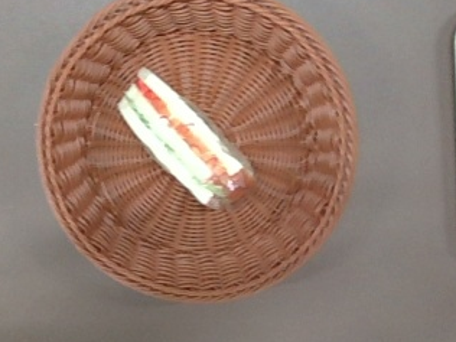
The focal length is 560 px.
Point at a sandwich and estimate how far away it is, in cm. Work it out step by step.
Pixel: (183, 137)
Opposite edges: (158, 162), (203, 117)
Apparent span = √((203 - 158)² + (162 - 117)²) = 64 px
Real span ≈ 5.4 cm
Distance from the camera = focal length · real span / apparent span = 560 · 5.4 / 64 = 47.2 cm
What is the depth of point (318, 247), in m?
0.541
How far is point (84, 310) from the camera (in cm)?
61.3
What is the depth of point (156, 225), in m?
0.576
